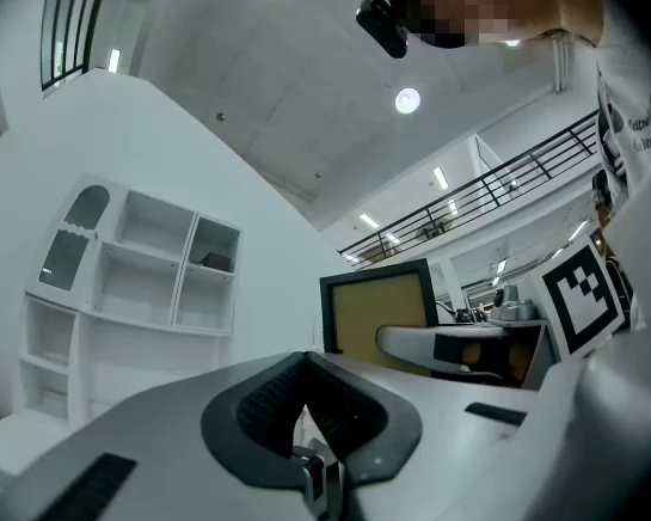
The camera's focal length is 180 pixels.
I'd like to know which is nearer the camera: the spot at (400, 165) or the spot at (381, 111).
Of the spot at (400, 165) and the spot at (381, 111), nearest the camera position is the spot at (381, 111).
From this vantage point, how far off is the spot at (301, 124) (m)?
The estimated depth of the spot at (301, 124) from the camera is 2.58 meters.
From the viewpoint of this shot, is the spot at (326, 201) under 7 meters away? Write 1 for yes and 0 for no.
1
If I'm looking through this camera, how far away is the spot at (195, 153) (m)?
The spot at (195, 153) has a depth from the camera of 1.24 meters.
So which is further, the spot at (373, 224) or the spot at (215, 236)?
When the spot at (373, 224) and the spot at (215, 236) are compared by camera distance, the farther is the spot at (373, 224).
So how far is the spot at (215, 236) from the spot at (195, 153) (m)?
The spot at (215, 236) and the spot at (195, 153) are 0.91 meters apart.
